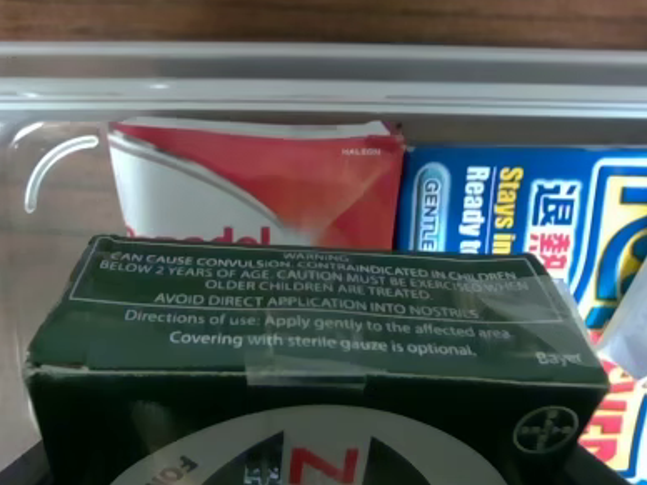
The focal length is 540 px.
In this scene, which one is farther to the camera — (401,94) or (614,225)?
(401,94)

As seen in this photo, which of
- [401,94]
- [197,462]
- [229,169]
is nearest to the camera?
[197,462]

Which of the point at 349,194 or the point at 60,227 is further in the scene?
the point at 60,227

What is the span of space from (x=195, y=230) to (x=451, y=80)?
0.091 metres

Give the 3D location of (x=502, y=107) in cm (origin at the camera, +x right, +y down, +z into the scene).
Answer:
(5.4, -4.1, 16.8)

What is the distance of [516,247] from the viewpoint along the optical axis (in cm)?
14.2

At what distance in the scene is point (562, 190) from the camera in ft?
0.459

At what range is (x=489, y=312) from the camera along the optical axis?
0.068m

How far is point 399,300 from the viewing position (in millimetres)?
68

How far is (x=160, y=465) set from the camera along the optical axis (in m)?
0.061

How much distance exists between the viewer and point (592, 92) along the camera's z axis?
0.555 feet

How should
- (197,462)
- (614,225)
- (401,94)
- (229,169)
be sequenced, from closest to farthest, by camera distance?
(197,462) → (229,169) → (614,225) → (401,94)

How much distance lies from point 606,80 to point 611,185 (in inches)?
1.84

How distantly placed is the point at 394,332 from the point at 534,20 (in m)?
0.136

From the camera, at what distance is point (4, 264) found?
164mm

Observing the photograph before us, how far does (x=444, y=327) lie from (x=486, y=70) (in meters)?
0.122

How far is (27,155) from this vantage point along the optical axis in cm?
15.7

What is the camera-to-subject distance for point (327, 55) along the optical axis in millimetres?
159

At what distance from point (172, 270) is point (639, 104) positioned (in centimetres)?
16.2

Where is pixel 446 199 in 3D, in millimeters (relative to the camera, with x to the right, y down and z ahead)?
(30, -11, 138)

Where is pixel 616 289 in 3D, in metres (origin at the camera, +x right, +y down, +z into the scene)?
(0.077, 0.012, 0.148)

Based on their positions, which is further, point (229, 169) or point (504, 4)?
point (504, 4)
